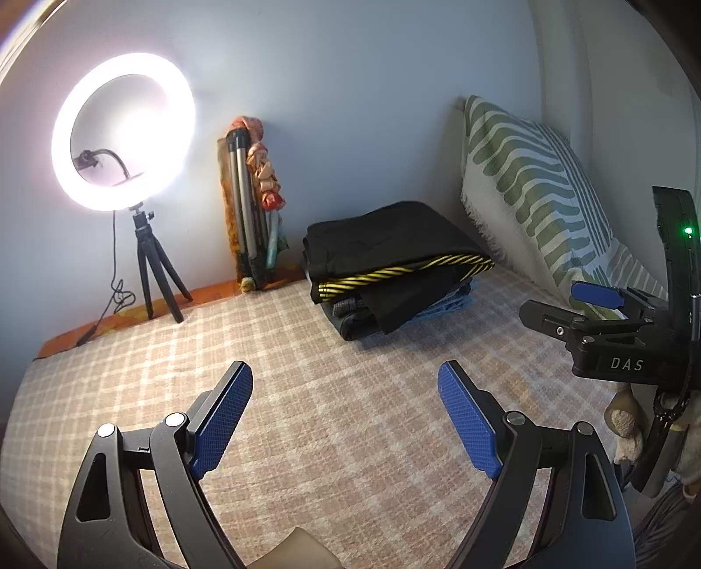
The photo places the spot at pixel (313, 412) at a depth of 26.0 cm.
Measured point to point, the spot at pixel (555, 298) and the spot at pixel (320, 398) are 48.8 cm apart.
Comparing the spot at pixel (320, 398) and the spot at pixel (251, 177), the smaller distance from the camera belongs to the spot at pixel (320, 398).
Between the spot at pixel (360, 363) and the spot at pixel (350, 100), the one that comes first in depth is the spot at pixel (360, 363).
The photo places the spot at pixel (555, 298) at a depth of 42.0 cm.
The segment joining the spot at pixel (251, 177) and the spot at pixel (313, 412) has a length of 36.7 cm.
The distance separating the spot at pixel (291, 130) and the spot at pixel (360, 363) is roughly 42.2 cm.
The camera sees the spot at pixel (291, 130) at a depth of 43.1 cm.
